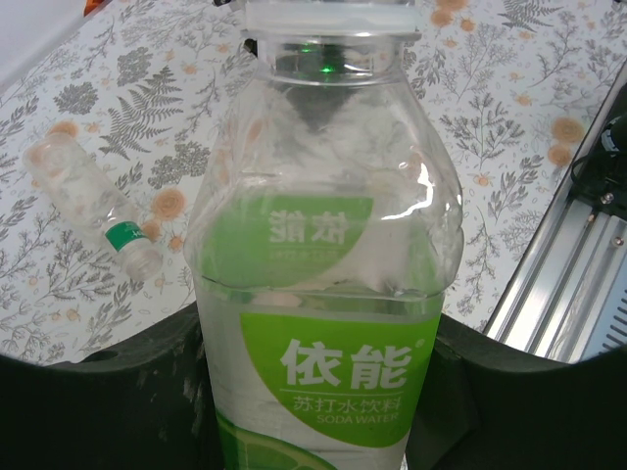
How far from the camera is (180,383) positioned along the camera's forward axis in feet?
0.254

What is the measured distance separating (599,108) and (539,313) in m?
0.295

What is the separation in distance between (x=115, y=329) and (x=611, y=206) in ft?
1.881

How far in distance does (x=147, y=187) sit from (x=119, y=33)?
0.279 m

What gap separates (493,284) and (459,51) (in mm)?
335

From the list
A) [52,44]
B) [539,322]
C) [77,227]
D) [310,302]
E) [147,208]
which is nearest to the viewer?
[310,302]

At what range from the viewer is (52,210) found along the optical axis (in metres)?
0.473

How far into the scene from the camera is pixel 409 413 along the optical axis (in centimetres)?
8.7

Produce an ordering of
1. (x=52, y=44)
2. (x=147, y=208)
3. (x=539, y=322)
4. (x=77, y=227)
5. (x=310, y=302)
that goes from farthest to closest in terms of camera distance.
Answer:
(x=52, y=44)
(x=147, y=208)
(x=77, y=227)
(x=539, y=322)
(x=310, y=302)

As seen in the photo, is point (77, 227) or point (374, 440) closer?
point (374, 440)

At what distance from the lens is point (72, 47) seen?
571 mm

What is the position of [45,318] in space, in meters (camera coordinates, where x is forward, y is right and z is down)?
(0.423, -0.294, 0.092)

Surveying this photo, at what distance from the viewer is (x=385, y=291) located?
7.2cm

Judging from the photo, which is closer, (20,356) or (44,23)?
(20,356)

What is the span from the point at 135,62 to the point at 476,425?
0.634m

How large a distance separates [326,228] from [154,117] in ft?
1.700

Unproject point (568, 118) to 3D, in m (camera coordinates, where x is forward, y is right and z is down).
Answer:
(0.489, 0.333, -0.150)

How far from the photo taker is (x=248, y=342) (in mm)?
77

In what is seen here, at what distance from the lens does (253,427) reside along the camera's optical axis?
0.087 metres

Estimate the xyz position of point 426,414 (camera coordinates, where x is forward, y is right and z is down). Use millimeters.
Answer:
(86, 26, 40)

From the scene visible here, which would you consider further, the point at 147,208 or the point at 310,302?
the point at 147,208

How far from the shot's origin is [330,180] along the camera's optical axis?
7.6 cm

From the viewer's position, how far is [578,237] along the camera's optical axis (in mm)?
432
